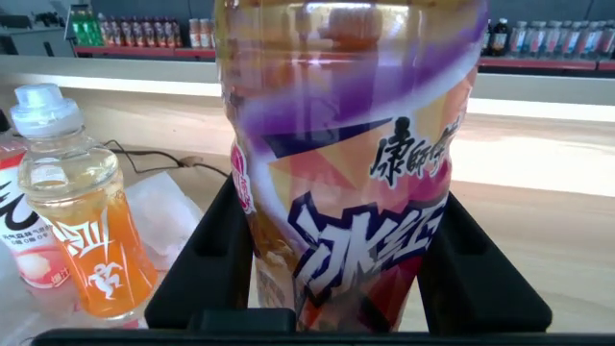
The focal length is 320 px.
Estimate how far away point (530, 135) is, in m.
0.460
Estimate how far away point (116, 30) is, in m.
1.779
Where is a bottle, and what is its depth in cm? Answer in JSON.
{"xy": [71, 181], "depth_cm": 23.4}
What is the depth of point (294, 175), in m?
0.066
